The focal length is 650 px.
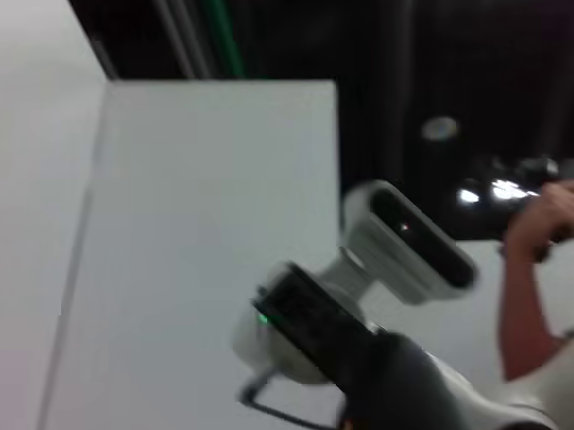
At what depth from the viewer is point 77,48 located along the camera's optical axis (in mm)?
926

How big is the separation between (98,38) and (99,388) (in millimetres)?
1608

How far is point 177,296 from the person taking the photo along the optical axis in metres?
0.858

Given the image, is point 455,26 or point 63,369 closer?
point 63,369

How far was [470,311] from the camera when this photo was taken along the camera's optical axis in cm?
136.2

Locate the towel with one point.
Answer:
(412, 402)

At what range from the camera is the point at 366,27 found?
2.240m

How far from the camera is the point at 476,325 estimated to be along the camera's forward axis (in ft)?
4.421

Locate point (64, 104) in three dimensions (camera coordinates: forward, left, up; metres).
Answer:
(0.876, 0.298, 0.149)

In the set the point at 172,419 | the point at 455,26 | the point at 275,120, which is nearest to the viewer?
the point at 172,419

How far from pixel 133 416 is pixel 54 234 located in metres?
0.250

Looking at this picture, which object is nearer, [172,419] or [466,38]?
[172,419]

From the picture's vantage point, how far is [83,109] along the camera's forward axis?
36.61 inches

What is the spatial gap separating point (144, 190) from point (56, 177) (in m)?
0.136

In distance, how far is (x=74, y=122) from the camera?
2.951 ft

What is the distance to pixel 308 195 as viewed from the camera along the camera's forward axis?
940 mm

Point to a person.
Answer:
(535, 295)

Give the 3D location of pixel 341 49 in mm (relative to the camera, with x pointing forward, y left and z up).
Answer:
(2296, -188, 572)

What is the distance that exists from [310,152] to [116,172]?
28.8 cm
